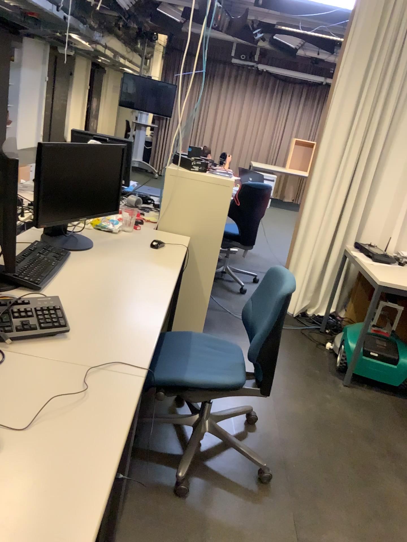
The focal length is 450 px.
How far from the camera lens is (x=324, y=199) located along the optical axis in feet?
11.4

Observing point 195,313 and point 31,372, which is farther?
point 195,313

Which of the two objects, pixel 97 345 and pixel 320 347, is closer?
pixel 97 345

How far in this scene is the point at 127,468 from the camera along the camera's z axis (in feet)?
5.32

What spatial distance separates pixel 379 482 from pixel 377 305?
3.43ft

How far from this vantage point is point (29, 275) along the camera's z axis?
1.74 m

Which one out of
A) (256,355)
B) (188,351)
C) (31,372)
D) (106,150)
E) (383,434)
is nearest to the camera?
(31,372)

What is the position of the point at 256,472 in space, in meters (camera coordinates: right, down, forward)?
(0.23, 0.90, 2.01)

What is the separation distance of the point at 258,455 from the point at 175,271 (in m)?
0.96

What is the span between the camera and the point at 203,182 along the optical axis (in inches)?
106

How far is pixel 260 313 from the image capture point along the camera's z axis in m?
1.96

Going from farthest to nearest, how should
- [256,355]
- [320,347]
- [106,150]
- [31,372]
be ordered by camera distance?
[320,347]
[106,150]
[256,355]
[31,372]

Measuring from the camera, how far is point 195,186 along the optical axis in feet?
8.88

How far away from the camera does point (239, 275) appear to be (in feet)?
14.9

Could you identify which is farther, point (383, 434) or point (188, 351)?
point (383, 434)

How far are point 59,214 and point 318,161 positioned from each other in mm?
2129

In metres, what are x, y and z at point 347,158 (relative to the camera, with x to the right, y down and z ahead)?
(1.08, -0.83, 3.39)

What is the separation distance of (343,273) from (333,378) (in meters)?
1.02

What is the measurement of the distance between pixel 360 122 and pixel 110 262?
2.25 metres

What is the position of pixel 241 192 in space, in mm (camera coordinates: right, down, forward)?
(304, -627, 3676)

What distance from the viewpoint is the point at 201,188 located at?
2709 millimetres

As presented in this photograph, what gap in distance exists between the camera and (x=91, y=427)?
3.39 ft

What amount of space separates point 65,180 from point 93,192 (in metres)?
0.22
